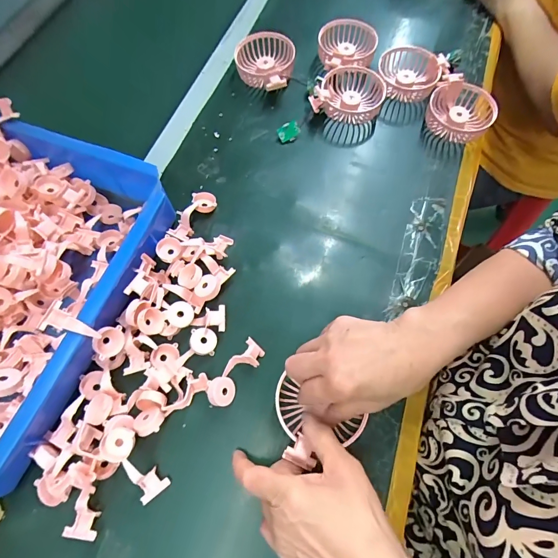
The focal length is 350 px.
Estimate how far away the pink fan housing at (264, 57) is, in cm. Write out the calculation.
Opposite edges: (233, 57), (295, 57)
Physical span ≈ 9.2 cm
Span in pixels = 295 − 233 = 62 px
Distance from the camera = focal length × physical span / span in pixels = 350 × 9.2 / 62 = 51.9 cm
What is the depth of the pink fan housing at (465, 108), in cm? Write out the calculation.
Opposite edges: (425, 112), (498, 112)
Physical span ≈ 10.3 cm
Span in pixels = 498 − 425 = 73 px
Distance from the camera = focal length × physical span / span in pixels = 350 × 10.3 / 73 = 49.4 cm
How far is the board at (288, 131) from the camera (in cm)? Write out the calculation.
Opposite edges: (277, 137), (299, 128)
Physical span ≈ 3.4 cm
Span in pixels = √((299 − 277)² + (137 − 128)²) = 24 px
Distance from the camera = focal length × physical span / span in pixels = 350 × 3.4 / 24 = 49.6 cm
